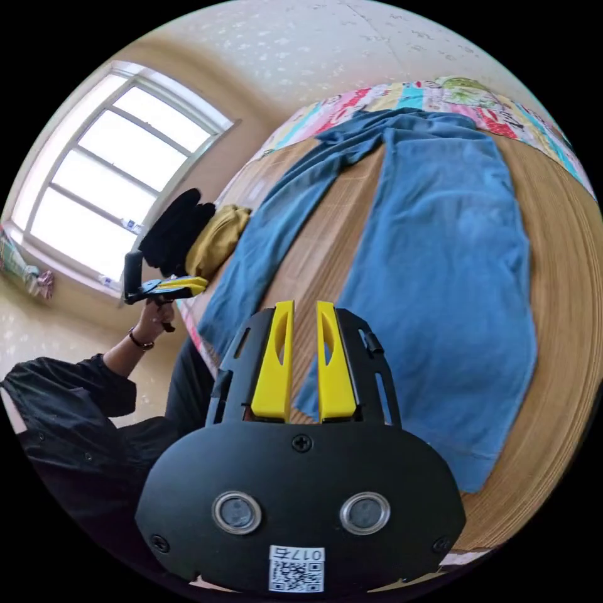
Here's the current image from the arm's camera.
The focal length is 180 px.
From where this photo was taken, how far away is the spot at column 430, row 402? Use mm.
The spot at column 430, row 402 sits about 129 mm away.

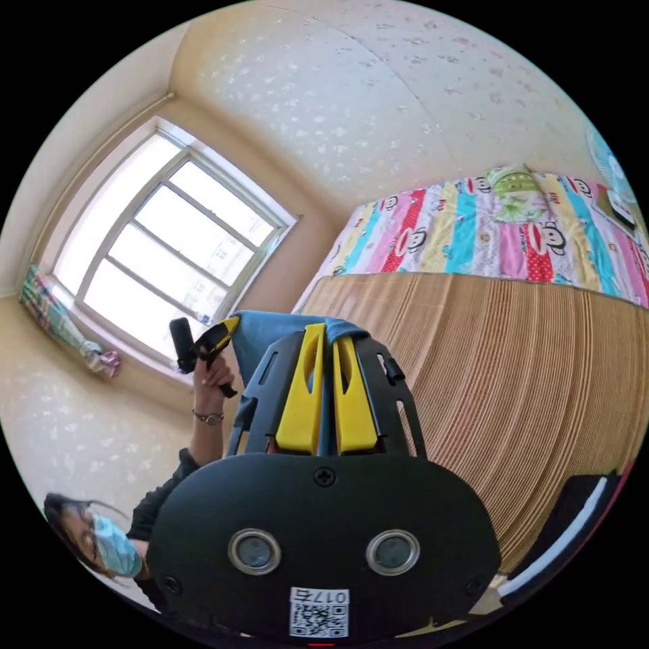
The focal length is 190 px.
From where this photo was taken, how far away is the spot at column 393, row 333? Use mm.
The spot at column 393, row 333 sits about 631 mm away.

